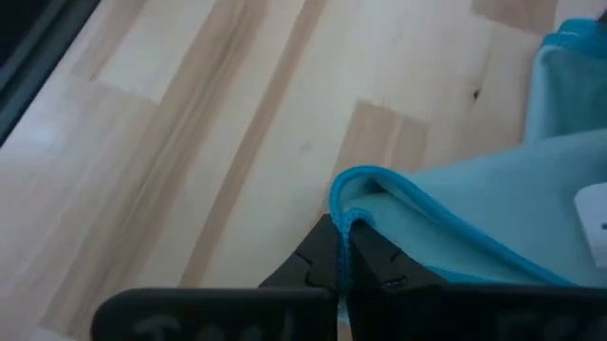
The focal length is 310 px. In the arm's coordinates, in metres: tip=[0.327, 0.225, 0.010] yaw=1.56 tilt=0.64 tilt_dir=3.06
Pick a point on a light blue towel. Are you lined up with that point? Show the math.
Light blue towel: at (477, 216)
Spot straight below the gripper: (326, 230)
Offset right in the image ≈ 0.064 m
Offset up in the image ≈ 0.006 m
Image right, in the arm's axes = (cos(yaw), sin(yaw)) = (cos(1.56), sin(1.56)) = (0.011, 1.000)
Image up, in the arm's axes = (-sin(yaw), cos(yaw)) = (-1.000, 0.011)
Move = offset right × image right + offset up × image up = 0.064 × (0.011, 1.000) + 0.006 × (-1.000, 0.011) = (-0.005, 0.064) m
Target = tip + move = (0.327, 0.225) + (-0.005, 0.064) = (0.322, 0.289) m
Distance to move = √((-0.005)² + 0.064²) = 0.064 m
Lined up (within 0.02 m)? 0.064 ≥ 0.02, so no
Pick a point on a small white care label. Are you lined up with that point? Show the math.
Small white care label: at (591, 197)
Spot straight below the gripper: (326, 230)
Offset right in the image ≈ 0.112 m
Offset up in the image ≈ 0.013 m
Image right, in the arm's axes = (cos(yaw), sin(yaw)) = (cos(1.56), sin(1.56)) = (0.011, 1.000)
Image up, in the arm's axes = (-sin(yaw), cos(yaw)) = (-1.000, 0.011)
Move = offset right × image right + offset up × image up = 0.112 × (0.011, 1.000) + 0.013 × (-1.000, 0.011) = (-0.012, 0.112) m
Target = tip + move = (0.327, 0.225) + (-0.012, 0.112) = (0.315, 0.337) m
Distance to move = √((-0.012)² + 0.112²) = 0.113 m
Lined up (within 0.02 m)? 0.113 ≥ 0.02, so no
